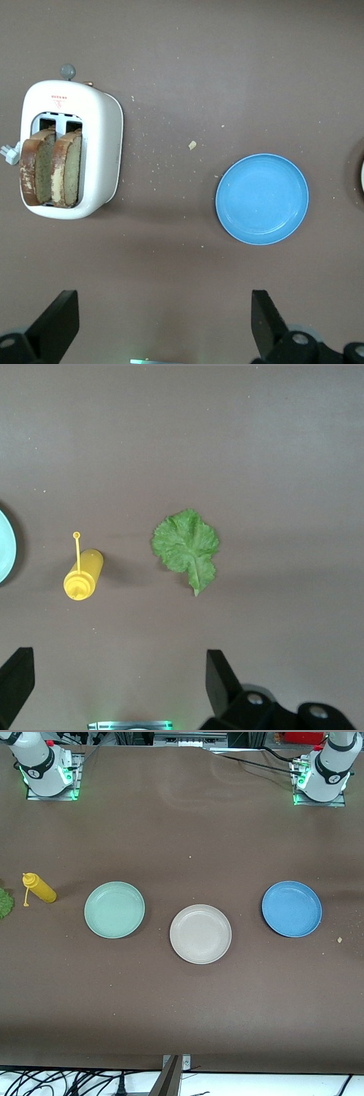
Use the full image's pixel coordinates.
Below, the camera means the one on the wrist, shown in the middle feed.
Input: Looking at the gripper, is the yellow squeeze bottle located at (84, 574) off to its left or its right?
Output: From what I can see, left.
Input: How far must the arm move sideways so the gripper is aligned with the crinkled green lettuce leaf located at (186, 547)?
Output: Roughly 9.8 cm to the right.
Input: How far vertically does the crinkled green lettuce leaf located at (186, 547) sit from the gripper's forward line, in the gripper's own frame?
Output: Jog 1.7 cm up.
